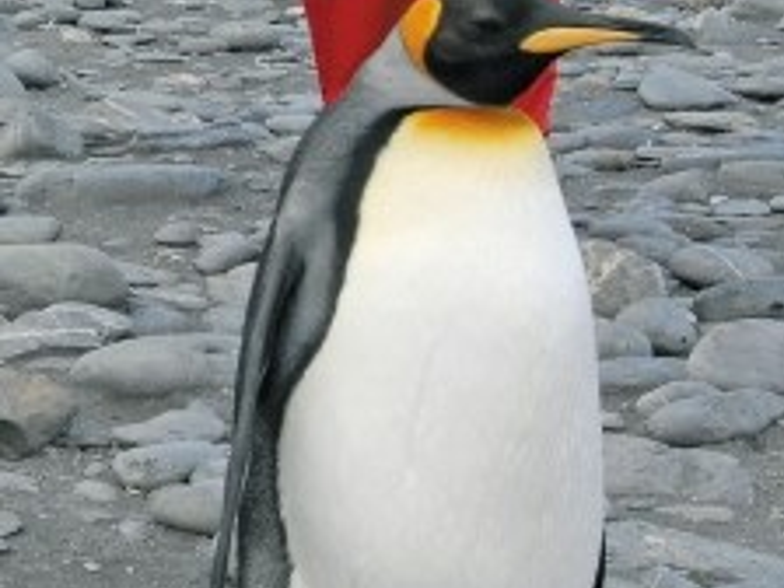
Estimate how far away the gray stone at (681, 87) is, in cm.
778.1
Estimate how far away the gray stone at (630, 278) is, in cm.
521.7
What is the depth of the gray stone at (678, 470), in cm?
423.4
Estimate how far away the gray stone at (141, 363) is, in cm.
455.5
